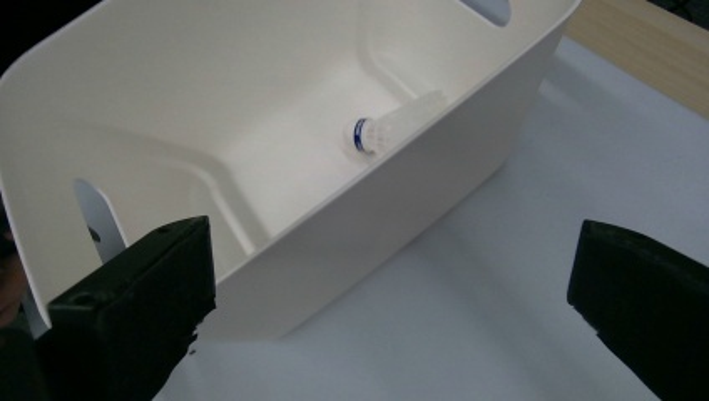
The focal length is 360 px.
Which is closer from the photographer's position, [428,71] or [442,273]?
[442,273]

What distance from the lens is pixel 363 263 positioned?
221mm

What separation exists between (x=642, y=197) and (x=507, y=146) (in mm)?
106

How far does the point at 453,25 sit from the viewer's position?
0.831 feet

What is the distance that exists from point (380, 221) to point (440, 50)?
169mm

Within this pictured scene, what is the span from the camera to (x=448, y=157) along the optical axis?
0.173 meters

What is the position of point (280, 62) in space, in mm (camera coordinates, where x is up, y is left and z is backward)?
(112, 60, -295)

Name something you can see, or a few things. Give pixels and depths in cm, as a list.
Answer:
- shuttlecock (385, 127): 30.1 cm

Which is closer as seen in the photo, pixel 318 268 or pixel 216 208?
pixel 318 268

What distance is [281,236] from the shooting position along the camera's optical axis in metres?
0.127

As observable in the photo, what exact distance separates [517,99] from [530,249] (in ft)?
0.393

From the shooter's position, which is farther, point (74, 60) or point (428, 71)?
point (428, 71)

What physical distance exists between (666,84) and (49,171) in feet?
1.350

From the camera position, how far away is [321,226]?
140 millimetres

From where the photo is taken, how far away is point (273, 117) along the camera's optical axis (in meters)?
0.321

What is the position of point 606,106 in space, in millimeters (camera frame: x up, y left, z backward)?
(72, -194, -277)

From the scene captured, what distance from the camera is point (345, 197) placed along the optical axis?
5.28 inches

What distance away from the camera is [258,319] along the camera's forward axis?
0.185 meters
